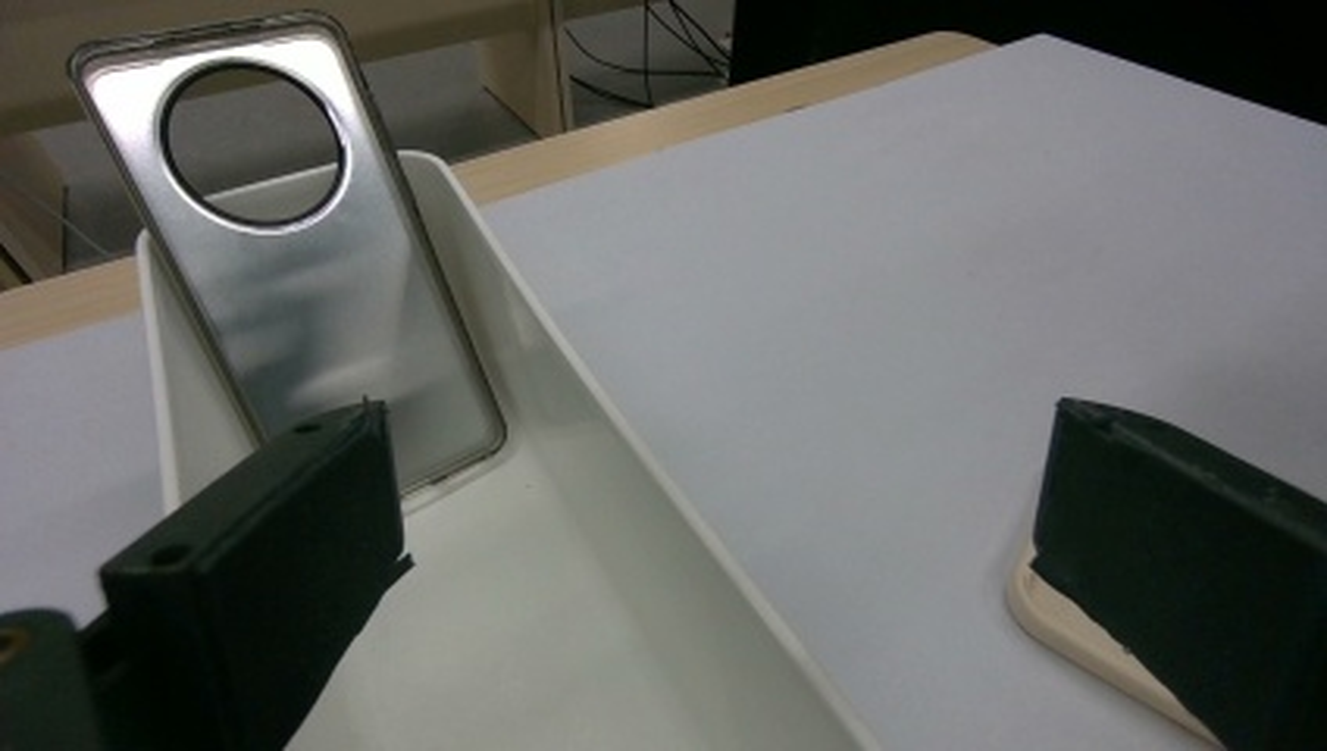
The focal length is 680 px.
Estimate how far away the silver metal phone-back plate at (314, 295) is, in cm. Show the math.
Real size ~ 7.8 cm
Opposite edges: (183, 296), (410, 199)
Apparent size = sqrt((410 - 183)**2 + (296 - 199)**2) = 247 px
Depth = focal length * real size / apparent size = 680 * 7.8 / 247 = 21.5 cm
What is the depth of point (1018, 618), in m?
0.222
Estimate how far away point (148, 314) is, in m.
0.180
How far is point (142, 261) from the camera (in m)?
0.196
